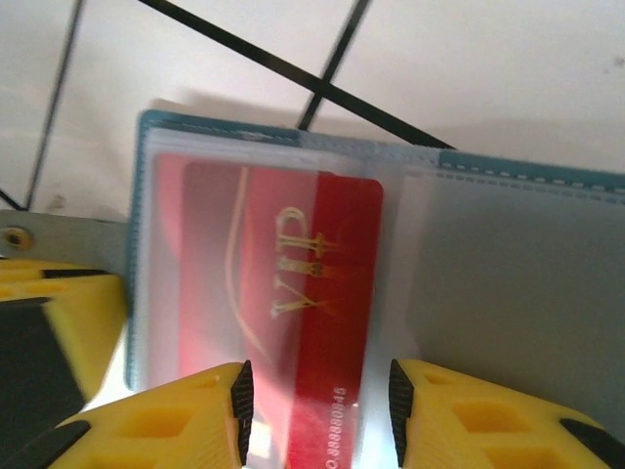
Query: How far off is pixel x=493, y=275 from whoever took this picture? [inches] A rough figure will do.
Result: 3
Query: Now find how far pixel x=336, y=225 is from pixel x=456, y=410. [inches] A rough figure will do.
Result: 2
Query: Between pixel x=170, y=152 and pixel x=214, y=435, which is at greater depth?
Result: pixel x=170, y=152
